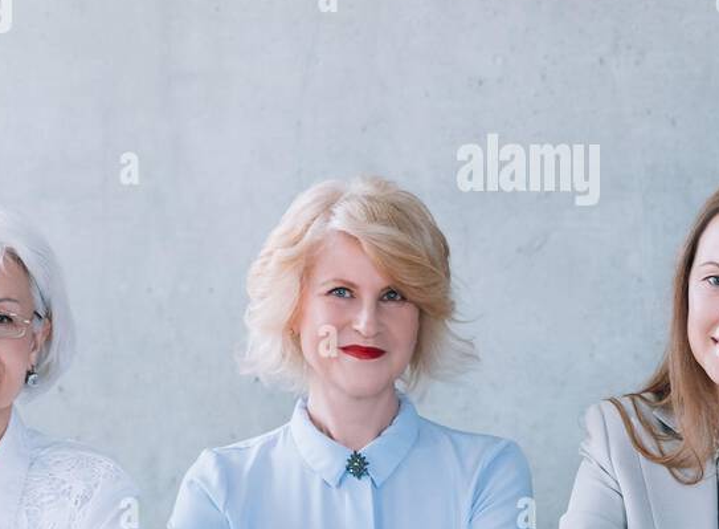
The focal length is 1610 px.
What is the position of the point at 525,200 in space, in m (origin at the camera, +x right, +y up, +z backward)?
(0.38, 0.15, -3.67)

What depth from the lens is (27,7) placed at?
12.3 feet

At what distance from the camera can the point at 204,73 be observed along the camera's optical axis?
372cm

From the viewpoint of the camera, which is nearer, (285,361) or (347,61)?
(285,361)

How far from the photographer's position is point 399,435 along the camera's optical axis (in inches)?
113

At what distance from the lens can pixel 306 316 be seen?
9.31 ft

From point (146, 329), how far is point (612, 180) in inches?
44.1

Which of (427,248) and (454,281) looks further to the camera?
(454,281)

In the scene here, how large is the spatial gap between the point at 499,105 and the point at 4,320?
4.47ft

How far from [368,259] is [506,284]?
92 centimetres

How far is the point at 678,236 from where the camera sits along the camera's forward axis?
11.8ft

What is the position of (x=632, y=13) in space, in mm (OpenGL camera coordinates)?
(618, 569, -3597)

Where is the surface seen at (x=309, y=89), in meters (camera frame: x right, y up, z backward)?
(-0.11, 0.40, -3.69)

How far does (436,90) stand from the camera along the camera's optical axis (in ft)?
12.0

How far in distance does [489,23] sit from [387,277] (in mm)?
1046

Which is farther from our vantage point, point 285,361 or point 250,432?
point 250,432

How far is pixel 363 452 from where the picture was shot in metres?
2.85

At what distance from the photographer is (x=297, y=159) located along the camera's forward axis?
369cm

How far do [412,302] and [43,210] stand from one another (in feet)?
4.02

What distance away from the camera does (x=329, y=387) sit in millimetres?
2862

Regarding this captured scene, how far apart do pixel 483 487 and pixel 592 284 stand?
3.06 feet
